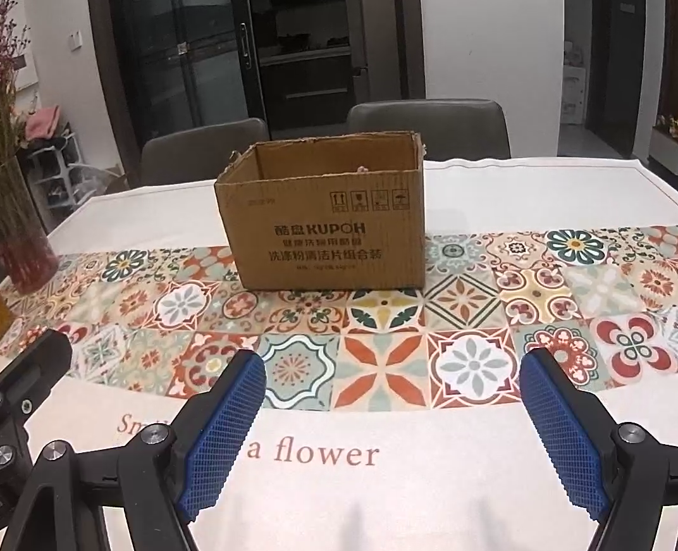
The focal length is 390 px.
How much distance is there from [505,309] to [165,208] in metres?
0.71

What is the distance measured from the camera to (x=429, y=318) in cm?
42.4

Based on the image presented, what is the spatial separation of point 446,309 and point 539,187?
1.228ft

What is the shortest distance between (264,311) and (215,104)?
5.208 feet

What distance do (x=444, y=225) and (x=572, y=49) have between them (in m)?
3.56

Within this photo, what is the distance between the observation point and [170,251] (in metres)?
0.63

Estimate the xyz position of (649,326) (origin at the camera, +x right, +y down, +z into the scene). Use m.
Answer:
(0.350, 0.066, 0.339)

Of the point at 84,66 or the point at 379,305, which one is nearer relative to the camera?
the point at 379,305

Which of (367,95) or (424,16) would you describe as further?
(367,95)

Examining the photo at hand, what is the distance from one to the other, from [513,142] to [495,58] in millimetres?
387

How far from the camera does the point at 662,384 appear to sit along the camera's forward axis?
278mm

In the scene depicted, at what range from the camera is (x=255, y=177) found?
538 mm

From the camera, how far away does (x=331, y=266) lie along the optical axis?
45.8 centimetres

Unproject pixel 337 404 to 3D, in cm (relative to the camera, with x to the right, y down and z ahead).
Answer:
(-0.4, 12.1, 35.2)

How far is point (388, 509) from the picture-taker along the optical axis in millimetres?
263

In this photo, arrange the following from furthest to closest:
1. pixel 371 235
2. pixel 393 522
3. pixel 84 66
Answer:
pixel 84 66
pixel 371 235
pixel 393 522

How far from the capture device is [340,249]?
44.1cm

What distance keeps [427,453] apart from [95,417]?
0.36m

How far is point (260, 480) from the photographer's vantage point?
298 mm

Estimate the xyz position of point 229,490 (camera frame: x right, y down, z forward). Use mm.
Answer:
(-99, 185, 291)

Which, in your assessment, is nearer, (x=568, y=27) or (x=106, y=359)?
(x=106, y=359)

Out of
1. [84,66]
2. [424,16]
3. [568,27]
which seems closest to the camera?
[424,16]

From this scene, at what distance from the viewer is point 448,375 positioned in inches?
14.04
